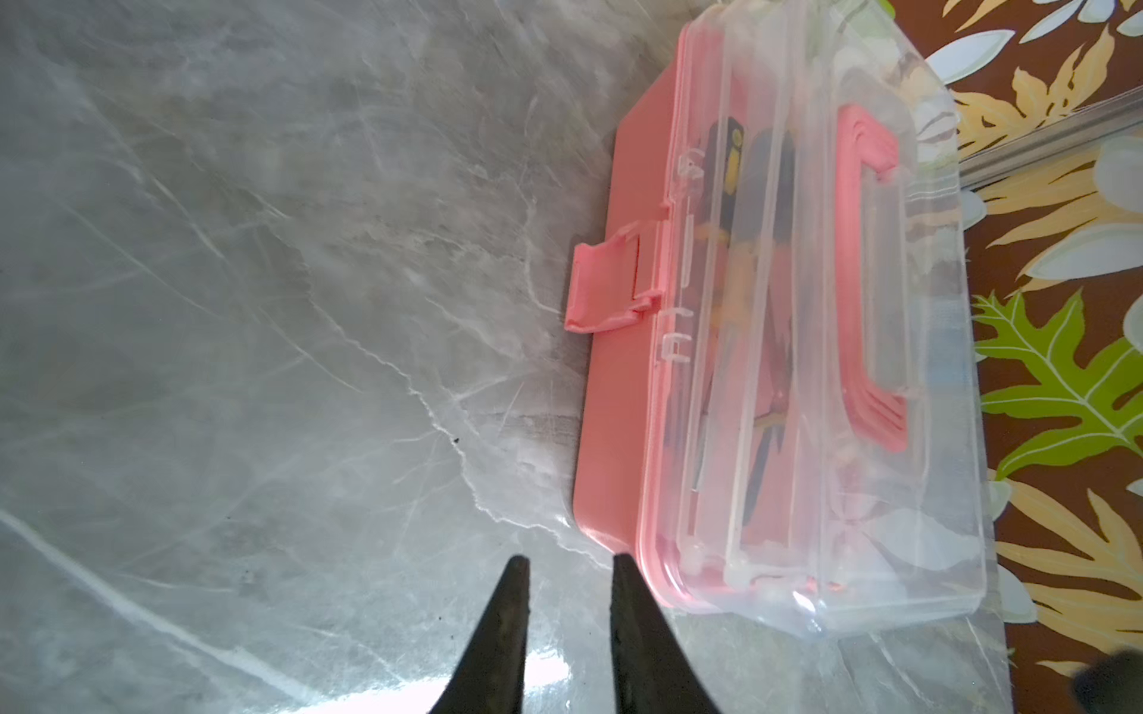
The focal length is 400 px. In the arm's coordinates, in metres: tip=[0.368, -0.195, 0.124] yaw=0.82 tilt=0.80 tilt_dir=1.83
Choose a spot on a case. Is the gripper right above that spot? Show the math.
Case: at (736, 239)
Going straight down, the gripper lands at: (449, 508)
Offset right in the picture: about 0.083 m
Offset up in the picture: about 0.103 m
Picture right, in the arm's axes = (cos(yaw), sin(yaw)) = (cos(0.82), sin(0.82)) = (0.682, 0.731)
Picture up, in the arm's axes = (-sin(yaw), cos(yaw)) = (-0.731, 0.682)
Move = offset right * picture right + offset up * picture up = 0.083 * (0.682, 0.731) + 0.103 * (-0.731, 0.682) = (-0.019, 0.131) m
Target = tip + move = (0.368, -0.195) + (-0.019, 0.131) = (0.349, -0.064) m
Length of the move = sqrt((-0.019)^2 + 0.131^2) = 0.132 m
Lined up (within 0.02 m)? 0.132 >= 0.02, so no
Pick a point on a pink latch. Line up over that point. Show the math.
Pink latch: at (617, 288)
Going straight down, the gripper lands at: (449, 508)
Offset right in the picture: about 0.066 m
Offset up in the picture: about 0.098 m
Picture right, in the arm's axes = (cos(yaw), sin(yaw)) = (cos(0.82), sin(0.82)) = (0.682, 0.731)
Picture up, in the arm's axes = (-sin(yaw), cos(yaw)) = (-0.731, 0.682)
Move = offset right * picture right + offset up * picture up = 0.066 * (0.682, 0.731) + 0.098 * (-0.731, 0.682) = (-0.027, 0.115) m
Target = tip + move = (0.368, -0.195) + (-0.027, 0.115) = (0.341, -0.080) m
Length of the move = sqrt((-0.027)^2 + 0.115^2) = 0.118 m
Lined up before the move (within 0.02 m)? 0.118 >= 0.02, so no
